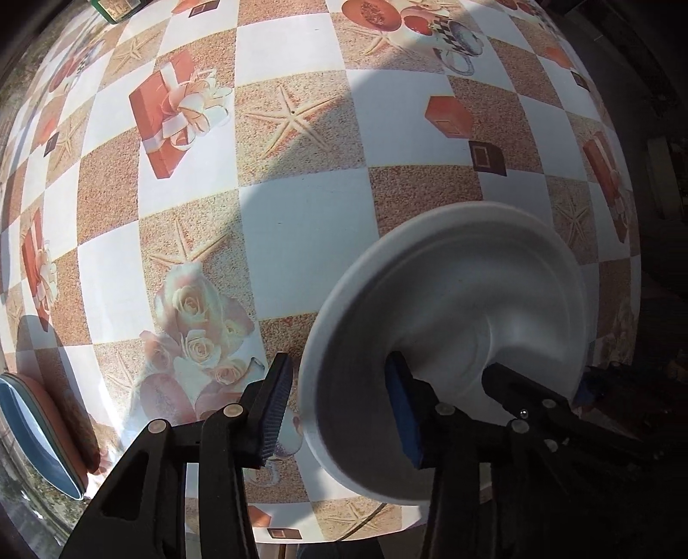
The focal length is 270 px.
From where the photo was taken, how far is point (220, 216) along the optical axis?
11.7 centimetres

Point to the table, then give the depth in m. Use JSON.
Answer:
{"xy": [310, 206], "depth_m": 0.119}

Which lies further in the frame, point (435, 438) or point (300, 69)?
point (300, 69)

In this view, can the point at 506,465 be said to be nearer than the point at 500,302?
Yes

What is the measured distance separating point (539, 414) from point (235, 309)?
143 millimetres

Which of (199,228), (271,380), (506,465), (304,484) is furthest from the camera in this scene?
(304,484)

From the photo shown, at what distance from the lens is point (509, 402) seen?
0.309 ft

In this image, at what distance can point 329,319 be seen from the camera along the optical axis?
0.078 meters

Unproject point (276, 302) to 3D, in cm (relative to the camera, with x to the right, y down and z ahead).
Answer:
(-2.9, 0.4, 12.4)

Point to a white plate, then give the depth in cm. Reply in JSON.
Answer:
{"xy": [455, 310], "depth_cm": 11.8}

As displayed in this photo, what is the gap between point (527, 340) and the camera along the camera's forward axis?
4.33 inches

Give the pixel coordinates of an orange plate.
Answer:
[38, 430]

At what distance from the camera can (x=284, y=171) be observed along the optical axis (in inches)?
4.57

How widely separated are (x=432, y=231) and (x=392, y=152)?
0.223 feet

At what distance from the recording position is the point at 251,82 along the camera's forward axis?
0.108 m

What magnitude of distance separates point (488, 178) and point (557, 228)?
0.067 metres

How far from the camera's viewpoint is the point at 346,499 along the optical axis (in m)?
0.140

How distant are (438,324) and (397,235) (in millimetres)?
65

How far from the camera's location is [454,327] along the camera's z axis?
0.122 m

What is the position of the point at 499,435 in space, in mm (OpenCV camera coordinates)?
(51, 45, 63)
